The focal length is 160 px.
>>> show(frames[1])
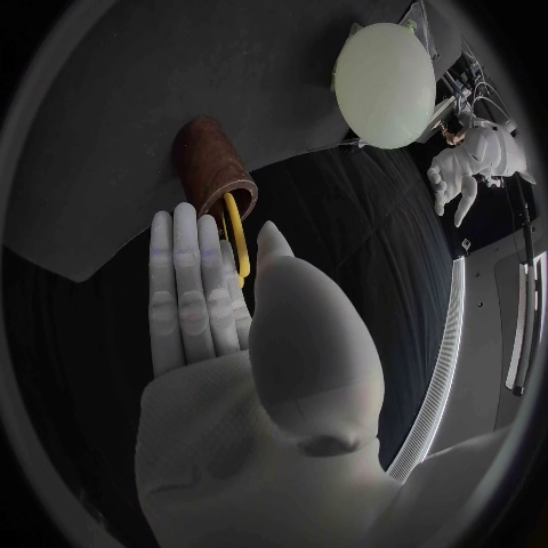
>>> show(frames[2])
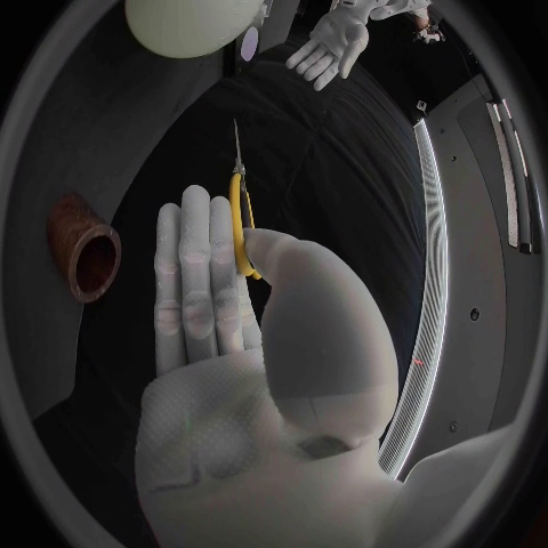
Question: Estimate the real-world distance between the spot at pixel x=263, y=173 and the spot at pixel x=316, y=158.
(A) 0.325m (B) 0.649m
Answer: (A) 0.325m

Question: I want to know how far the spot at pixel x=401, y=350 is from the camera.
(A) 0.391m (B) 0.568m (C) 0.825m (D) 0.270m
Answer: (C) 0.825m

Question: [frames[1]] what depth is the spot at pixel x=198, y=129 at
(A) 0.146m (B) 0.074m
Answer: (A) 0.146m

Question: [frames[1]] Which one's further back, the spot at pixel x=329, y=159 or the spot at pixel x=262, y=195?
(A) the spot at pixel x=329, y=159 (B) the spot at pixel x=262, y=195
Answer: (A) the spot at pixel x=329, y=159

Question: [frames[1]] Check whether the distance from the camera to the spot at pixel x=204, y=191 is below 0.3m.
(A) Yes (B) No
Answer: (A) Yes

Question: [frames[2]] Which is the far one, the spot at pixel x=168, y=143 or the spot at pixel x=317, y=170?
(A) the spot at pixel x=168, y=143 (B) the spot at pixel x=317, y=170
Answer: (B) the spot at pixel x=317, y=170

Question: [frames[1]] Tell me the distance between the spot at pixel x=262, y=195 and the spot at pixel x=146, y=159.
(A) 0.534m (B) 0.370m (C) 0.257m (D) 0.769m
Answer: (A) 0.534m

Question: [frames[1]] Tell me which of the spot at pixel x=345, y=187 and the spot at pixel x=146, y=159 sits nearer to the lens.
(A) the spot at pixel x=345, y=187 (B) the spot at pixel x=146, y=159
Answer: (B) the spot at pixel x=146, y=159

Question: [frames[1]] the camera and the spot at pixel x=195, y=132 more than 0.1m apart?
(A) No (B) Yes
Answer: (B) Yes

